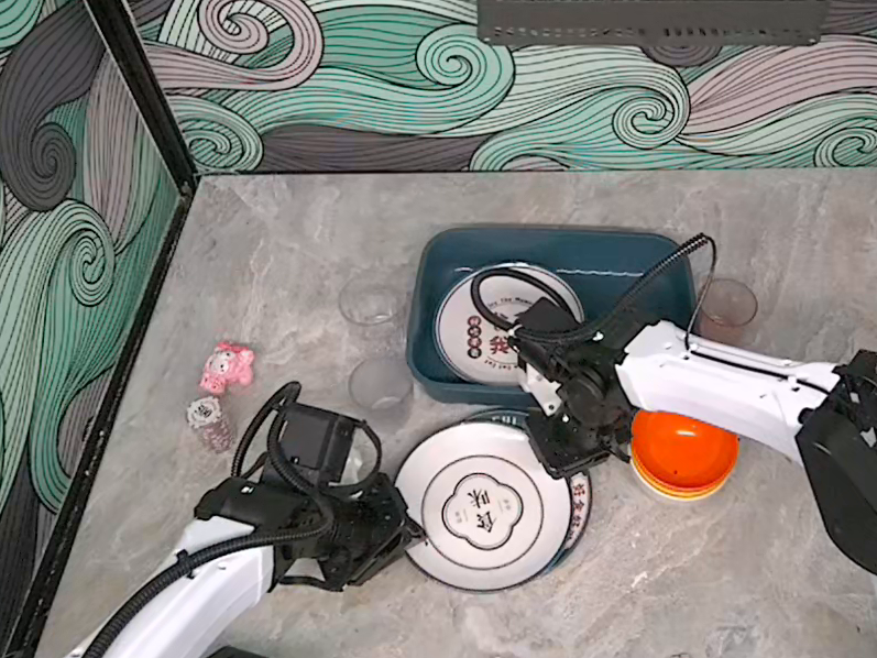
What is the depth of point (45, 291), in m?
0.94
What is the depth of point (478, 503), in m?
0.88
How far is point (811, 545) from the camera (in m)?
0.88
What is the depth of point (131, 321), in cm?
112.8
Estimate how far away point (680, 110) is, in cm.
122.0
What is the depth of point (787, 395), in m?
0.55
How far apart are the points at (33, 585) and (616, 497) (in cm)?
66.0
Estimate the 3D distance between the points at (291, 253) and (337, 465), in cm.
50.5
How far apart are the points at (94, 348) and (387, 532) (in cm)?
53.4
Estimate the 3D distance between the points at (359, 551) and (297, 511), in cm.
14.2
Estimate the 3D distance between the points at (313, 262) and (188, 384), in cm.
23.5
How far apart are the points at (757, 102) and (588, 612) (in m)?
0.76
